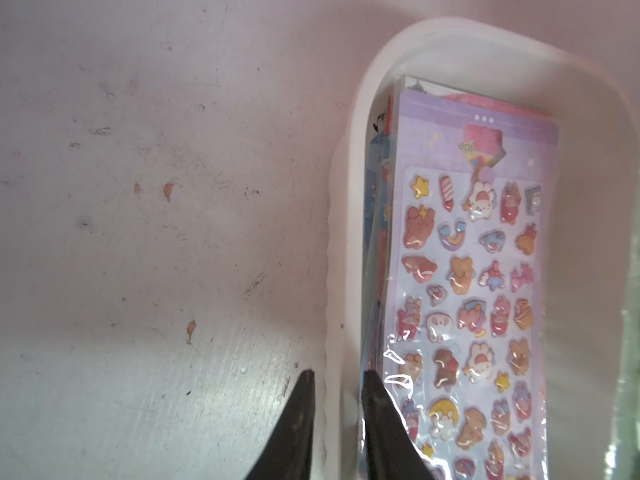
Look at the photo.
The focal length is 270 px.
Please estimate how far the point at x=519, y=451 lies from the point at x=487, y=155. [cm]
About 14.5cm
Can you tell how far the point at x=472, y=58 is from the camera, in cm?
About 11.0cm
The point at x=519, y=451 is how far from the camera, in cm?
About 13.6cm
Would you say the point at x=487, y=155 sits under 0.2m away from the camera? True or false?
True
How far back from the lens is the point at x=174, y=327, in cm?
About 13.3cm
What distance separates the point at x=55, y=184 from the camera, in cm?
About 12.1cm
